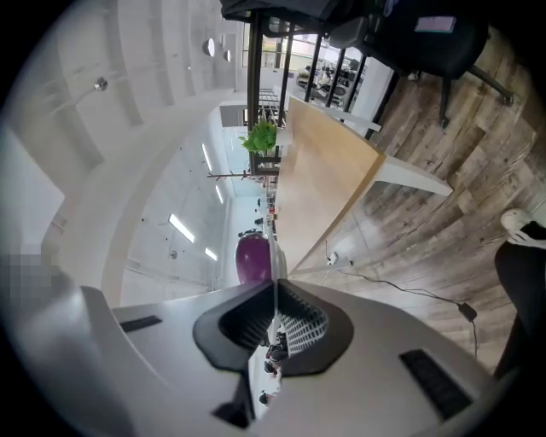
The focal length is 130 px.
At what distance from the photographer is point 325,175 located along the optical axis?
0.344 metres

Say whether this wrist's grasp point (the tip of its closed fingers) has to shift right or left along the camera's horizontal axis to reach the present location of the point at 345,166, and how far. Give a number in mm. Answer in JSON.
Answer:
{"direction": "right", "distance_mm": 161}

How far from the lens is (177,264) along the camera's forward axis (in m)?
3.330

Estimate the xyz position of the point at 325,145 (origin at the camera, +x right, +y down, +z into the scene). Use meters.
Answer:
(0.142, -0.197, 0.323)

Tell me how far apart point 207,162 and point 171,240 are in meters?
3.254

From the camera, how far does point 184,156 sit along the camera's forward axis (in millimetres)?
4027

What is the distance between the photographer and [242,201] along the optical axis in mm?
7529

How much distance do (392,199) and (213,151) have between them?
6.559 meters

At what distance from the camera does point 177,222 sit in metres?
2.510

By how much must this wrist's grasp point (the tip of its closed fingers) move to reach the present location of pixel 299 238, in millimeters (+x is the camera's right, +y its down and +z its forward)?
(124, 60, 507)

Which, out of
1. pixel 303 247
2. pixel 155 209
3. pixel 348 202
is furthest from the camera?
pixel 155 209

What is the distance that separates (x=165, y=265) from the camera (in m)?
2.743

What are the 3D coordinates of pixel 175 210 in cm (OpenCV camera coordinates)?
(-322.4, -16.2, 356.0)

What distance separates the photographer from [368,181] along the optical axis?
7.91 inches

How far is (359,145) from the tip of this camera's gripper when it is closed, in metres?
0.266

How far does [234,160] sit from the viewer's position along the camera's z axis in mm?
5814

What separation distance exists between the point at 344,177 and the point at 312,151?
205mm

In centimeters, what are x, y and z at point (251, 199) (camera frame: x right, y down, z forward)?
(-144.5, -98.2, 770.9)

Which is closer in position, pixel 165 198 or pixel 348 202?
pixel 348 202

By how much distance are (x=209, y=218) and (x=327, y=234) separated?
7142 mm

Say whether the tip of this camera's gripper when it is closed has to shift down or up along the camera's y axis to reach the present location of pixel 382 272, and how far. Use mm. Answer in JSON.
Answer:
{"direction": "down", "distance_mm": 393}

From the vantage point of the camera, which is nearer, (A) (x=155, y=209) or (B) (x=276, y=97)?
(A) (x=155, y=209)

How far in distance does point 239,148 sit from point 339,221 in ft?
20.294

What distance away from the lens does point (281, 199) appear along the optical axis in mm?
1032

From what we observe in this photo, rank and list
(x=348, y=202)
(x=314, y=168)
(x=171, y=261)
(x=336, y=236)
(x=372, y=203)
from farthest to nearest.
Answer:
1. (x=171, y=261)
2. (x=336, y=236)
3. (x=372, y=203)
4. (x=314, y=168)
5. (x=348, y=202)

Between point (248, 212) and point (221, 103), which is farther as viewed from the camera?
point (248, 212)

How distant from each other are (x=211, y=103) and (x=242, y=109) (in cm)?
163.1
